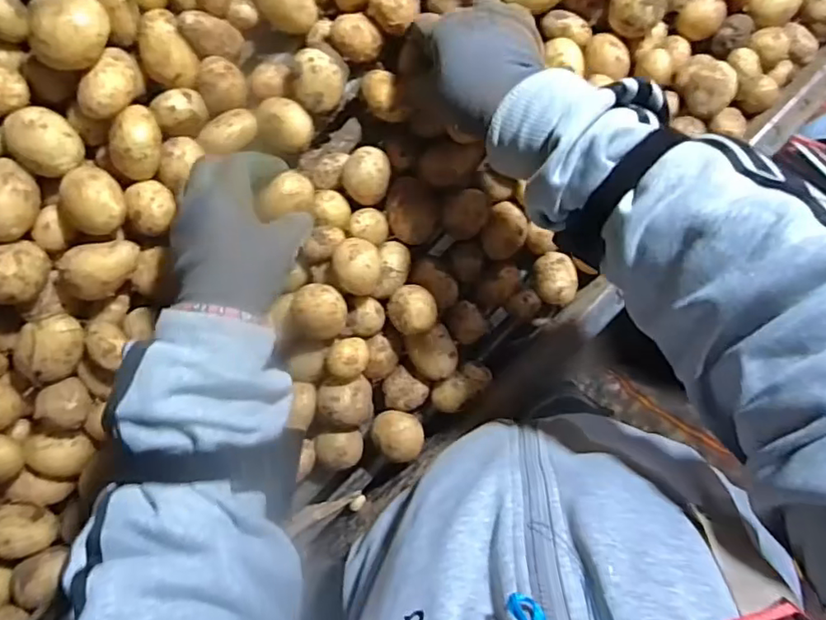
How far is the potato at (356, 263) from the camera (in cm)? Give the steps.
Opposite edges: (355, 237), (355, 296)
Physical size: about 5.1 cm
Size in pixels = 296 - 237 = 59 px
Focal length: about 570 px
Depth = focal length * physical size / size in pixels = 570 * 5.1 / 59 = 49.3 cm
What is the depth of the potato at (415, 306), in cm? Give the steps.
Opposite edges: (413, 284), (412, 335)
Physical size: about 4.6 cm
Size in pixels = sqrt((413 - 412)^2 + (335 - 284)^2) = 51 px
Depth = focal length * physical size / size in pixels = 570 * 4.6 / 51 = 51.4 cm
